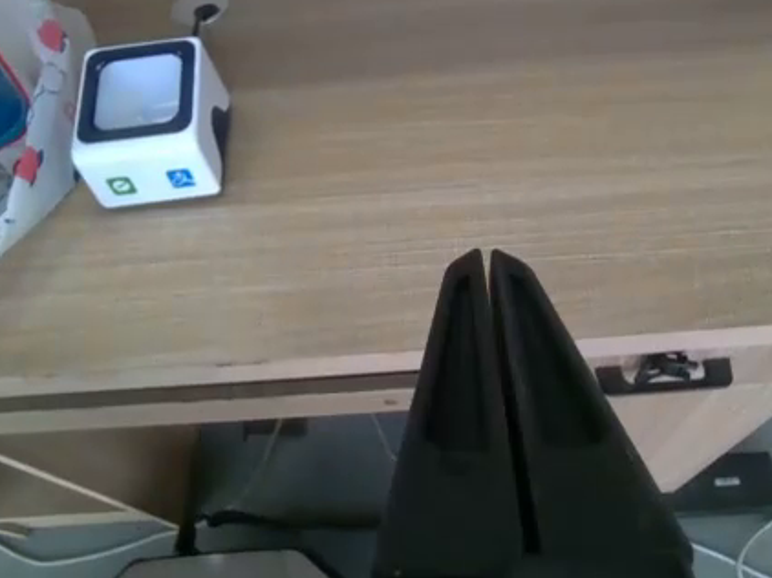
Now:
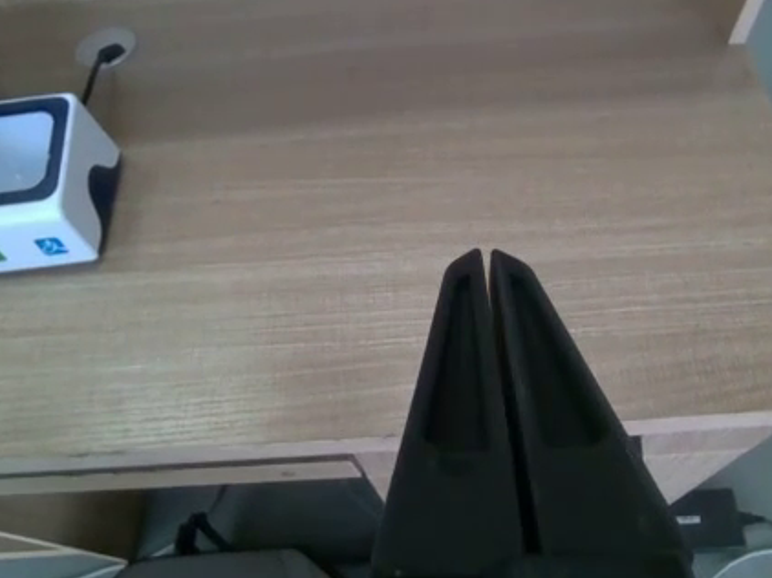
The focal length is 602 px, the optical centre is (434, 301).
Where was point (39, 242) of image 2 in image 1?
[170, 174]
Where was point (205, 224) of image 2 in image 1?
[318, 161]
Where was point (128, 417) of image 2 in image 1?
[265, 332]
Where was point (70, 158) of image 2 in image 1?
[200, 94]
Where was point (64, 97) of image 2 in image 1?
[190, 41]
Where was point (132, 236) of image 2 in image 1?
[249, 173]
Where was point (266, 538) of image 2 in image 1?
[315, 504]
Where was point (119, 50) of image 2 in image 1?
[214, 9]
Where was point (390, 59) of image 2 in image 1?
[476, 14]
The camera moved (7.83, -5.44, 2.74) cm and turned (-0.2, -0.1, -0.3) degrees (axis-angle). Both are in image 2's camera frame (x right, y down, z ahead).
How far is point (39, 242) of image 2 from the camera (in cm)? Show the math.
Same point in image 1: (170, 174)
Lens distortion: small
With the camera's turn undone = (170, 174) rotated by (0.2, 0.1, 0.3) degrees = (172, 171)
Parallax in x = 172 − 39 = 133 px
Pixels from centre = 172 − 434 = -262 px
Depth = (focal length × move right − pixels from centre × move ahead) ÷ parallax = (602 × 7.83 − (-262) × 2.74) ÷ 133 = (4713.66 − (-717.88)) ÷ 133 = 5431.54 ÷ 133 = 40.8 cm
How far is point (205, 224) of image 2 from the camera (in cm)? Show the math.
Same point in image 1: (318, 161)
Lens distortion: small
With the camera's turn undone = (318, 161) rotated by (0.2, 0.1, 0.3) degrees = (320, 158)
Parallax in x = 320 − 205 = 115 px
Pixels from centre = 320 − 434 = -114 px
Depth = (focal length × move right − pixels from centre × move ahead) ÷ parallax = (602 × 7.83 − (-114) × 2.74) ÷ 115 = (4713.66 − (-312.36)) ÷ 115 = 5026.02 ÷ 115 = 43.7 cm
